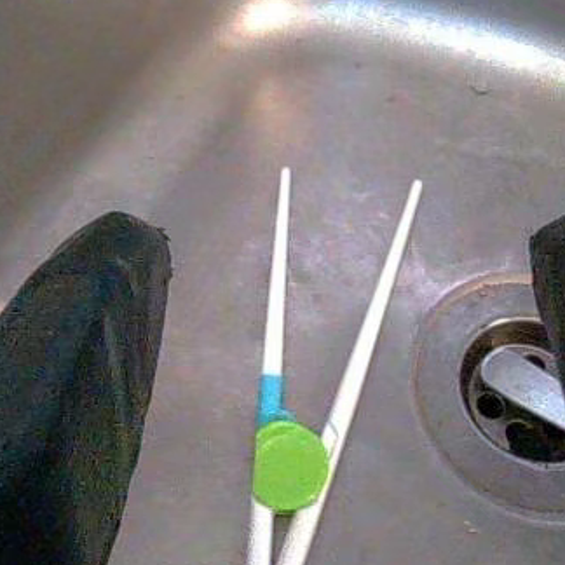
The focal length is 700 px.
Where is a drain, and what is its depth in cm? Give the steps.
Position in the image: (503, 450)
Endpoints: (456, 288), (527, 516)
Span in pixels = sqrt((527 - 456)^2 + (516 - 288)^2) = 239 px
Actual span: about 7.8 cm
Distance from the camera = focal length * actual span / span in pixels = 700 * 7.8 / 239 = 22.8 cm
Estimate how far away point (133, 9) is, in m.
0.274
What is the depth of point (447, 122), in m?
0.300
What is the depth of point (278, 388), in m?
0.238
